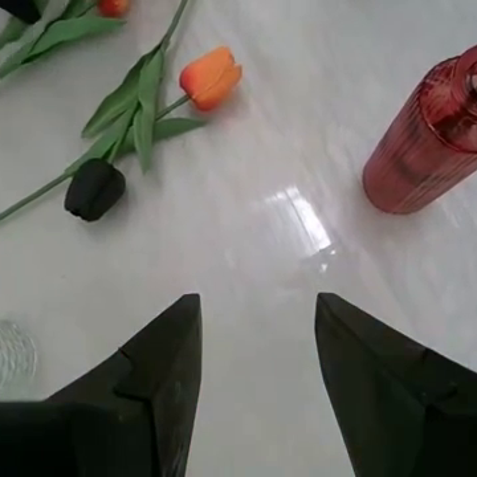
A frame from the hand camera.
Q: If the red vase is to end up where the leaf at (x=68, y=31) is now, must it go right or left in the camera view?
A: left
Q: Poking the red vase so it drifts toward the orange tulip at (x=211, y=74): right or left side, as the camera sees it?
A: right
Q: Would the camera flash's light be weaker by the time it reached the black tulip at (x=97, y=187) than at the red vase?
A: yes
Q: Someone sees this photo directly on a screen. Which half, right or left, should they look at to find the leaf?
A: left
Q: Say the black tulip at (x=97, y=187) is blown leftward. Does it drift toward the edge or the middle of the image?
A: the edge
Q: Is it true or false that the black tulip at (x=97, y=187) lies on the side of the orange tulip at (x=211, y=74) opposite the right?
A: true
